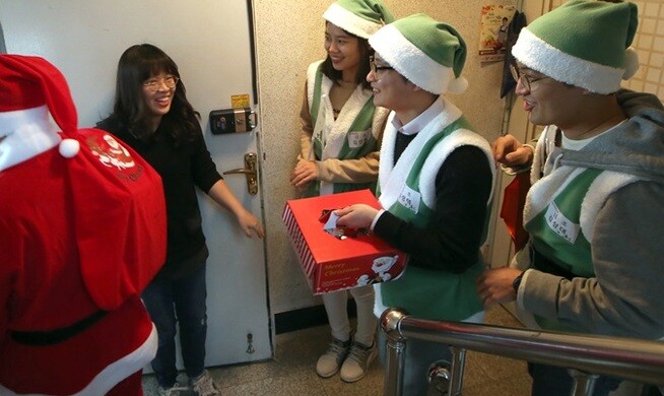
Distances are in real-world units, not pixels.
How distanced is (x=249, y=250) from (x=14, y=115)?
1.37m

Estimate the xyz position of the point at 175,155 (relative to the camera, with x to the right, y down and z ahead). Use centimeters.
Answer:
(-61, -16, 192)

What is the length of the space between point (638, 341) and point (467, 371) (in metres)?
1.92

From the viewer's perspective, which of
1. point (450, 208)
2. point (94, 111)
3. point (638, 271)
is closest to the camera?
point (638, 271)

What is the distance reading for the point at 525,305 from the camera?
1.34 metres

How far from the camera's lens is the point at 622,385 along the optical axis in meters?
2.19

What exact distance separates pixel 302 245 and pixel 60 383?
77 cm

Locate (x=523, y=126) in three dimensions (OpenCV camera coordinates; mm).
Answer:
(916, -351, 2575)

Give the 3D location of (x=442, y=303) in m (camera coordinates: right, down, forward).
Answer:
(0.32, 0.31, 1.55)

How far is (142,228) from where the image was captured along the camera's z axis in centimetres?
132

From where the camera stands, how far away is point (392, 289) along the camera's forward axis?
1.62 metres

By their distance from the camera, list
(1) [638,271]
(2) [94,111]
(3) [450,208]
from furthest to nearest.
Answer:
(2) [94,111] > (3) [450,208] > (1) [638,271]

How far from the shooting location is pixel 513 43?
254cm

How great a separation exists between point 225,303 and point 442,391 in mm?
1313

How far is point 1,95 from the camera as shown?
1052 mm

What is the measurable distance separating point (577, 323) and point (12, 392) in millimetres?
1374

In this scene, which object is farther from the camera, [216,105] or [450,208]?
[216,105]

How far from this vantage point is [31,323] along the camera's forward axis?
1.15m

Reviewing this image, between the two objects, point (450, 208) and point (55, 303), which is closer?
point (55, 303)

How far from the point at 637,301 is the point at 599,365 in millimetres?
500

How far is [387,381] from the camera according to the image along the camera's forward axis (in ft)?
4.39

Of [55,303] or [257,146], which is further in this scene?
[257,146]

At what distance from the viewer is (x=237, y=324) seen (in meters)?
2.45
